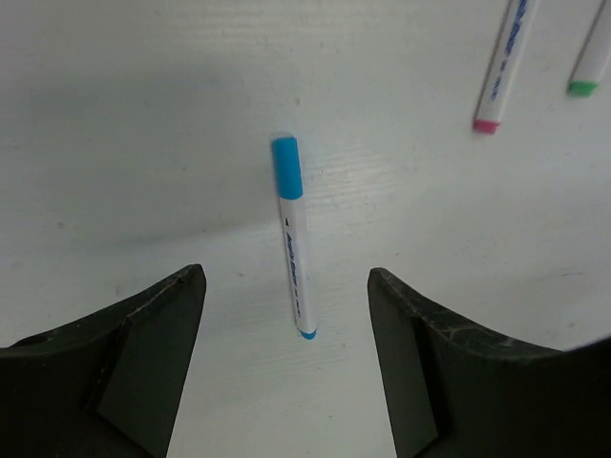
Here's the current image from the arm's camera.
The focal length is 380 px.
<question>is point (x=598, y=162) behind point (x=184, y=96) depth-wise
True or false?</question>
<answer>True.</answer>
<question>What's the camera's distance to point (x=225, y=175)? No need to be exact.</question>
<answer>19 cm.</answer>
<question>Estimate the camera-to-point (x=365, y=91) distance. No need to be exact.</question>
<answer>19 cm.</answer>
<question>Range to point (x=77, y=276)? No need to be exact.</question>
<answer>20 cm.</answer>
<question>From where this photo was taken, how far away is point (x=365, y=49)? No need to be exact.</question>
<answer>18 cm.</answer>
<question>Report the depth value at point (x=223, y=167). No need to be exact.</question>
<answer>19 cm.</answer>
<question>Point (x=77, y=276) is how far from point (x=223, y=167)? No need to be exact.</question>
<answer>10 cm.</answer>
